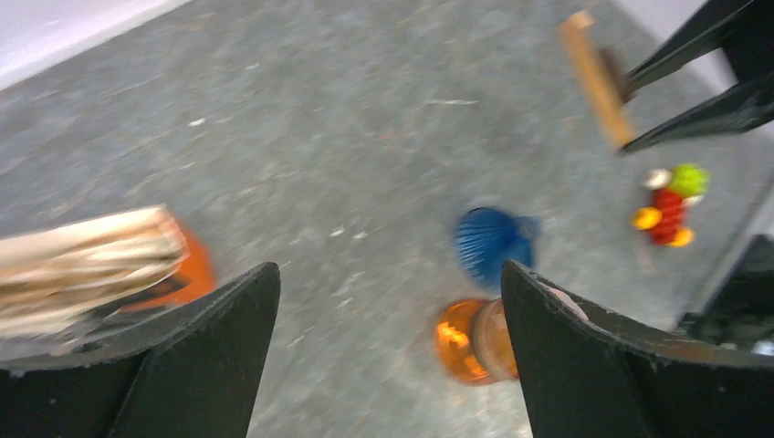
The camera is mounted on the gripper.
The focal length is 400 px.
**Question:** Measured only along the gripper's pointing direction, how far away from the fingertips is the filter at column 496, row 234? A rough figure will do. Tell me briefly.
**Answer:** 194 mm from the fingertips.

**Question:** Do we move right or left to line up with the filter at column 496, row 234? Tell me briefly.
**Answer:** Right for the filter at column 496, row 234.

